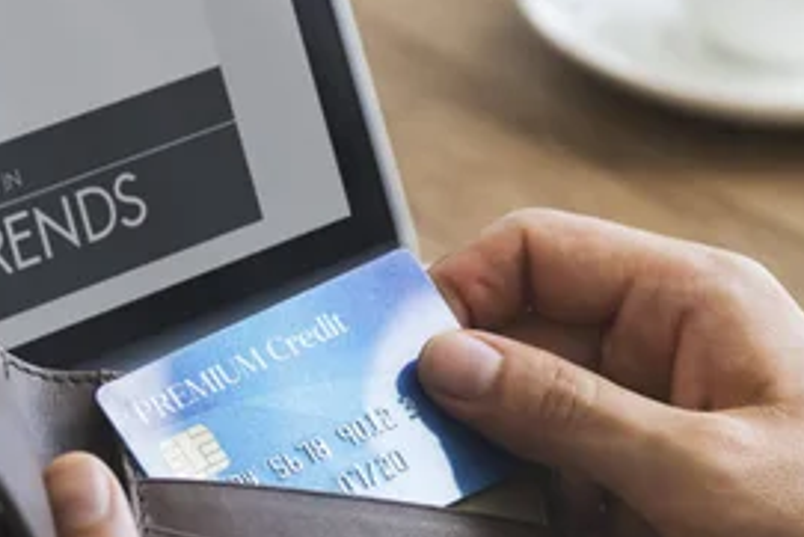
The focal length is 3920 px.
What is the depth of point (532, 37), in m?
1.181
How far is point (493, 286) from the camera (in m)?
0.874
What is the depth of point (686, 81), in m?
1.102
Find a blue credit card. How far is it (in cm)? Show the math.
Position in the image: (312, 399)
Edges: (102, 407), (502, 452)
Span in pixels = sqrt((502 - 102)**2 + (452 - 407)**2) = 403 px
True span ~ 8.3 cm
Depth = focal length * true span / span in pixels = 3920 * 8.3 / 403 = 80.7 cm
